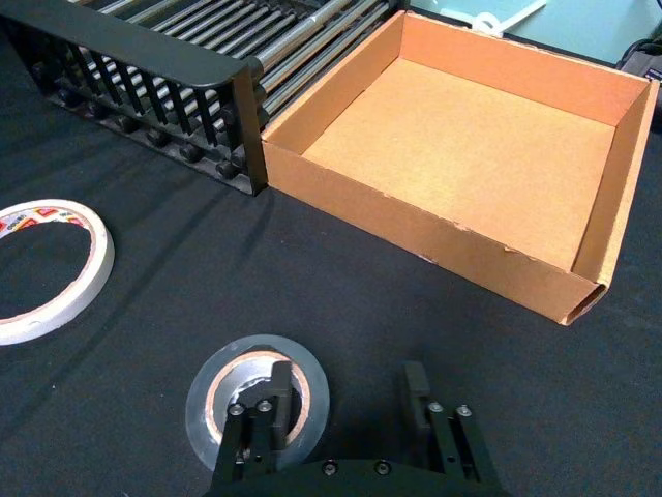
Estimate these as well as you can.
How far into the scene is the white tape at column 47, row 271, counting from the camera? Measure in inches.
9.0 inches.
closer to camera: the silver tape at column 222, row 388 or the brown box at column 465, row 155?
The silver tape.
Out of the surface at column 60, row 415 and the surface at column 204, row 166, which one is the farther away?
The surface at column 204, row 166.
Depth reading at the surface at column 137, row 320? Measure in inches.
8.4 inches.
